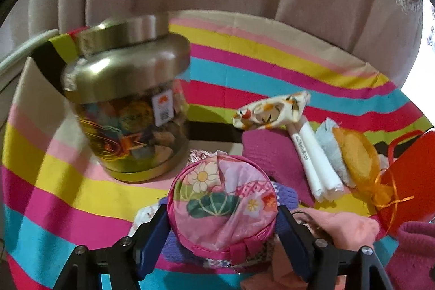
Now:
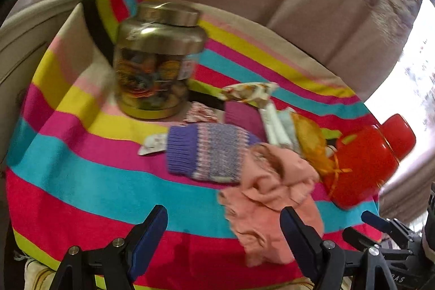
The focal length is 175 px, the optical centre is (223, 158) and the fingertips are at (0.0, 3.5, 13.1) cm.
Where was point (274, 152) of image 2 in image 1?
[325, 224]
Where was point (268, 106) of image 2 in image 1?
[302, 128]
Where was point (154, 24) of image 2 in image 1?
[100, 54]
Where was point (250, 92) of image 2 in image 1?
[274, 112]
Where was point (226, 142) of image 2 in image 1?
[245, 215]
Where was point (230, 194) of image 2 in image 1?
out of view
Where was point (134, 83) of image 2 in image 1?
[99, 145]
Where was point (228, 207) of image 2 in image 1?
out of view
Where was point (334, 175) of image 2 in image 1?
[393, 206]
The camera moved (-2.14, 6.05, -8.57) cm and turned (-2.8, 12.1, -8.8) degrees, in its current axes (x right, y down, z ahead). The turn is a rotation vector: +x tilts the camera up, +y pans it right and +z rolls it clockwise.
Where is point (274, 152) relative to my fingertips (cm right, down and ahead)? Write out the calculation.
Same point in image 1: (325, 224)
Lens distortion: too large to triangulate
Estimated depth ≈ 20.7 cm
Right of the camera ≈ 6.2 cm
Down from the camera ≈ -0.8 cm
Offset = (right, down, depth) − fingertips = (6.2, -0.8, 20.7) − (0.0, 3.5, 13.1) = (6.2, -4.3, 7.6) cm
Between the fingers? no
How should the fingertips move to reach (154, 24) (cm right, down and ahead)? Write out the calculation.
Same point in image 1: (100, 54)
Lens distortion: too large to triangulate
Estimated depth ≈ 14.7 cm
Right of the camera ≈ -8.0 cm
Down from the camera ≈ -15.7 cm
Offset = (right, down, depth) − fingertips = (-8.0, -15.7, 14.7) − (0.0, 3.5, 13.1) = (-8.0, -19.2, 1.6) cm
Between the fingers? no
